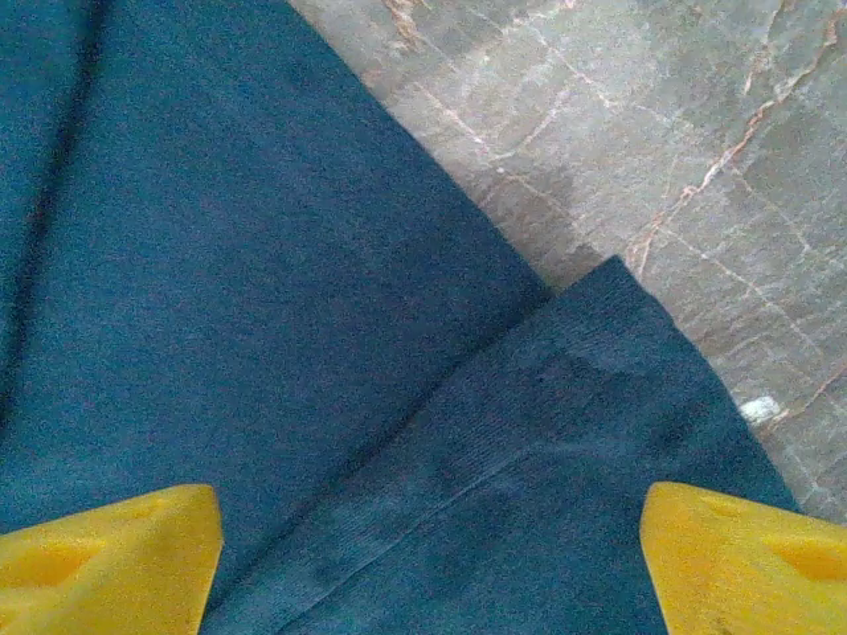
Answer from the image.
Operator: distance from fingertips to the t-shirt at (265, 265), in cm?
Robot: roughly 6.3 centimetres
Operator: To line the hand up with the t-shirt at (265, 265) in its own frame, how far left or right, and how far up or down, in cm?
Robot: left by 3.7 centimetres / up by 3.2 centimetres
